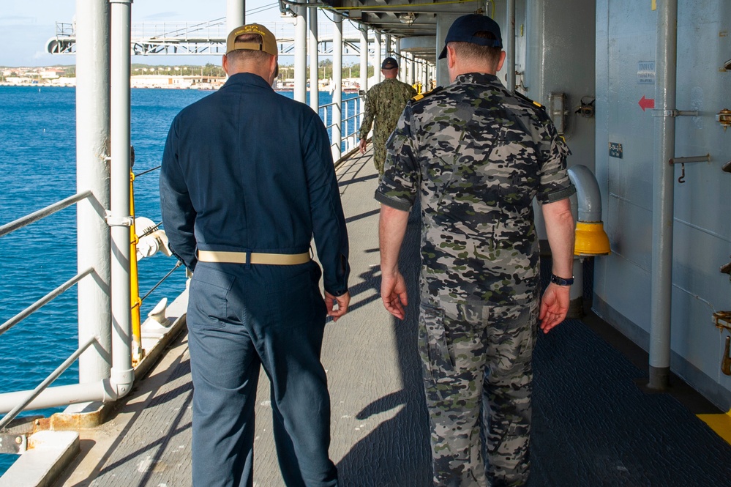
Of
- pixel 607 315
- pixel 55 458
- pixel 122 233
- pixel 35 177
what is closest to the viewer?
pixel 55 458

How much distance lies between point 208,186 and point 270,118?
29 centimetres

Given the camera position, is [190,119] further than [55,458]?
No

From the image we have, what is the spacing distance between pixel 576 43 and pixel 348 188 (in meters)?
5.75

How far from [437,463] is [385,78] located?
5.79m

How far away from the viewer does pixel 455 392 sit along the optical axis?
8.70ft

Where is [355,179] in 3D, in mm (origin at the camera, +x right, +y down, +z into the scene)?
(-151, -1021, 12922)

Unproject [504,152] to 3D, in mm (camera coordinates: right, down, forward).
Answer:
(435, -284, 2549)

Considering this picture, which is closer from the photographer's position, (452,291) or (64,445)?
(452,291)

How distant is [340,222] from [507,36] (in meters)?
4.48

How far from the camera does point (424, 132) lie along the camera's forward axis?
2.57 metres

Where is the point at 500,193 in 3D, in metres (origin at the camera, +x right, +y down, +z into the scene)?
(0.42, -0.16, 2.56)

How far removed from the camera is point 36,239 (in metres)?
24.5

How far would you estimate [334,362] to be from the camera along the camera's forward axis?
14.5 ft

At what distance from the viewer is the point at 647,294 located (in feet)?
14.6

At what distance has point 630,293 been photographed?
4.71m

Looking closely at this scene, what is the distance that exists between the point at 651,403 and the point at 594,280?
1.58m

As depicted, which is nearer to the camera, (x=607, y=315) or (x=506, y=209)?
(x=506, y=209)

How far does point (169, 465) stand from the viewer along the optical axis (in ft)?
10.4

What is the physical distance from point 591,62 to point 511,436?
4329mm

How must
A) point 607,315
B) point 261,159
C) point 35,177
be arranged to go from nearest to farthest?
point 261,159 < point 607,315 < point 35,177

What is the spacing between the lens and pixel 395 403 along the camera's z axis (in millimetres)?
3814

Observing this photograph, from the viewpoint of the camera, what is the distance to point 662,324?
12.7 feet
